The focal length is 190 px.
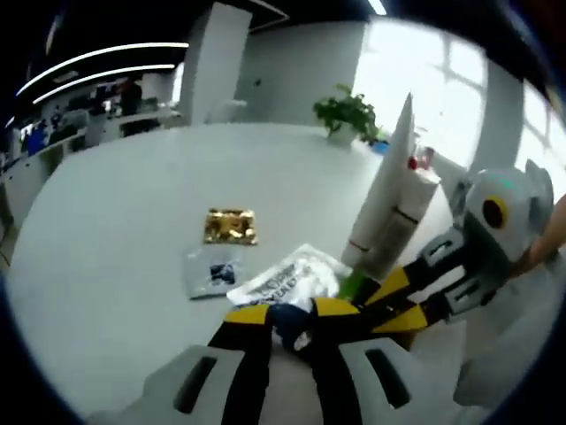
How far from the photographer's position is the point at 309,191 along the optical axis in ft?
1.15

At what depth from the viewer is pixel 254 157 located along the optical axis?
0.48 m

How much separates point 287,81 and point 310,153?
2.58 m

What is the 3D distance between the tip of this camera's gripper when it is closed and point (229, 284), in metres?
0.06

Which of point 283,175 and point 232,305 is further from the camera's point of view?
point 283,175

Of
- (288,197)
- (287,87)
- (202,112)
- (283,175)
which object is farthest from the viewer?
(287,87)

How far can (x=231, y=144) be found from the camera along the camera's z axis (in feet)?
1.87

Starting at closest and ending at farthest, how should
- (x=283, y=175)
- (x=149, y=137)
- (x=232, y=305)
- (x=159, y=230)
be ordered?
(x=232, y=305)
(x=159, y=230)
(x=283, y=175)
(x=149, y=137)

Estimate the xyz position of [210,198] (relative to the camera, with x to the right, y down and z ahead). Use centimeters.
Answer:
(-11.7, -2.0, 26.9)

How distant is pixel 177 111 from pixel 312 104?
211.5 cm

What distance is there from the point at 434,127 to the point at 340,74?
4.628 ft

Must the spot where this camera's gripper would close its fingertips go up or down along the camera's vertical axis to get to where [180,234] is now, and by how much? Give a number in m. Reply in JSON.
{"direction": "up", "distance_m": 0.024}

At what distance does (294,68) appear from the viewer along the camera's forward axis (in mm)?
2296

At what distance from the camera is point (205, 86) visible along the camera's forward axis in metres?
2.06

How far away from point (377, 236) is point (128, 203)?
1.120 ft

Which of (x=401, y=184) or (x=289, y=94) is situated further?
(x=289, y=94)

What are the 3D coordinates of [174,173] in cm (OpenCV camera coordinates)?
(-23.0, -7.9, 32.9)

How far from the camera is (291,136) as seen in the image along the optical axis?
86.6cm

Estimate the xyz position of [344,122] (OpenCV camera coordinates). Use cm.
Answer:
(29.5, -45.9, 86.2)

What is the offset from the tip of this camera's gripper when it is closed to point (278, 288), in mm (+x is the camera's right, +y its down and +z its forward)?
(-5, 17, 32)

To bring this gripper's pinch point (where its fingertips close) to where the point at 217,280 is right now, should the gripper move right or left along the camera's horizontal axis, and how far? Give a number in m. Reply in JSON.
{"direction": "left", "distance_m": 0.060}

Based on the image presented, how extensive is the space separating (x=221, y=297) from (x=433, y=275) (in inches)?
7.38

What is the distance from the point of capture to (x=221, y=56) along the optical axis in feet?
6.32

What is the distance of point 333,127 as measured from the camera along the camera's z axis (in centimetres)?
89.9

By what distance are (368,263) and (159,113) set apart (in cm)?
292.3

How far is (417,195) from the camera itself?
5.42 inches

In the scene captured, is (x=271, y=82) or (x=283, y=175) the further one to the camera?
(x=271, y=82)
